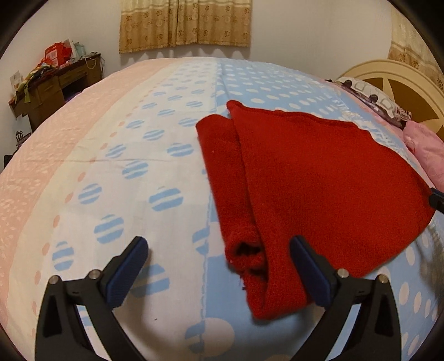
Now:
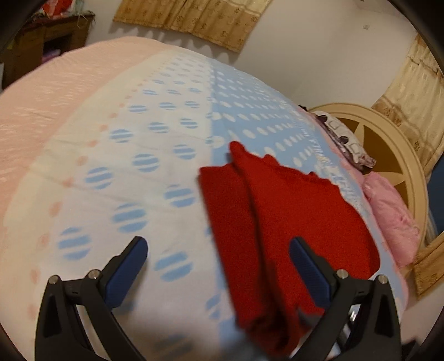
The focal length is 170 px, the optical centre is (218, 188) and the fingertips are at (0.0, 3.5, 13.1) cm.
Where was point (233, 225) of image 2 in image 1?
[227, 163]
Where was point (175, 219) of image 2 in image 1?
[173, 165]
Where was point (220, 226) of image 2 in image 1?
[214, 164]
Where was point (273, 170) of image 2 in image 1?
[279, 118]
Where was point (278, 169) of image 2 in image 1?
[284, 116]
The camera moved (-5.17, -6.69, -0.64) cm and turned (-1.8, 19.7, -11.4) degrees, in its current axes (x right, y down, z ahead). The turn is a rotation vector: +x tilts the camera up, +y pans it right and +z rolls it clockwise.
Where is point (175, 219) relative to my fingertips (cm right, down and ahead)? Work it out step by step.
In image 1: (173, 165)
Lens distortion: small
Without the rotation = (173, 165) rotated by (1.8, -19.7, 11.4) degrees = (109, 139)
Disparity in y = 139 − 219 = -80 px
Pixels from centre = 139 − 188 = -49 px
Depth = (focal length × move down − pixels from centre × move ahead) ÷ disparity = (170 × (-6.69) − (-49) × (-0.64)) ÷ (-80) = (-1137.3 − 31.36) ÷ (-80) = -1168.66 ÷ (-80) = 14.6 cm
Right of the camera ≈ -3.8 cm
Down from the camera ≈ 2.8 cm
Offset = (right, down, depth) − fingertips = (-3.8, 2.8, 14.6) − (0.0, 3.5, 13.1) = (-3.8, -0.7, 1.5) cm
Between the fingers? no
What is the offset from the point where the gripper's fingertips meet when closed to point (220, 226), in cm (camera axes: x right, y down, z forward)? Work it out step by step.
In image 1: (214, 164)
Lens distortion: small
Without the rotation = (214, 164) rotated by (1.8, -19.7, 11.4) degrees = (159, 150)
Disparity in y = 150 − 226 = -76 px
Pixels from centre = 150 − 188 = -38 px
Depth = (focal length × move down − pixels from centre × move ahead) ÷ disparity = (170 × (-6.69) − (-38) × (-0.64)) ÷ (-76) = (-1137.3 − 24.32) ÷ (-76) = -1161.62 ÷ (-76) = 15.3 cm
Right of the camera = (x − centre x) × depth ÷ focal length = (220 − 218) × 15.3 ÷ 170 = 0.2 cm
Down from the camera = (y − centre y) × depth ÷ focal length = (226 − 188) × 15.3 ÷ 170 = 3.4 cm
Offset = (right, down, depth) − fingertips = (0.2, 3.4, 15.3) − (0.0, 3.5, 13.1) = (0.2, -0.1, 2.2) cm
Between the fingers? no
